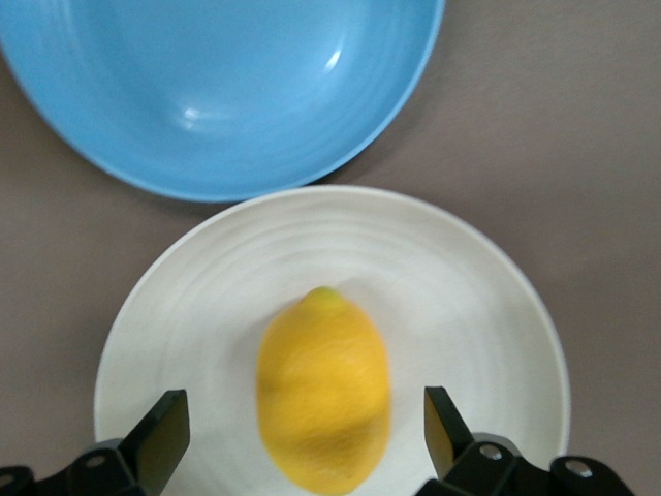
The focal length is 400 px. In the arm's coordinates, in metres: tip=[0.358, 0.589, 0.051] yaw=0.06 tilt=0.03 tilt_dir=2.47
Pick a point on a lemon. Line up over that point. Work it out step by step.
Lemon: pixel (322, 388)
Where the gripper would land: (308, 385)
Error right in the picture ≈ 0.006 m
Error up in the picture ≈ 0.000 m
Picture right, in the arm's axes = (cos(yaw), sin(yaw)) = (cos(0.06), sin(0.06)) = (0.998, 0.060)
Picture up, in the arm's axes = (-sin(yaw), cos(yaw)) = (-0.060, 0.998)
Move = error right * picture right + error up * picture up = 0.006 * (0.998, 0.060) + 0.000 * (-0.060, 0.998) = (0.006, 0.000) m
New position = tip + move = (0.358, 0.589) + (0.006, 0.000) = (0.364, 0.589) m
Length of the move = sqrt(0.006^2 + 0.000^2) = 0.006 m
Lined up before the move (within 0.02 m)? 0.006 < 0.02, so yes
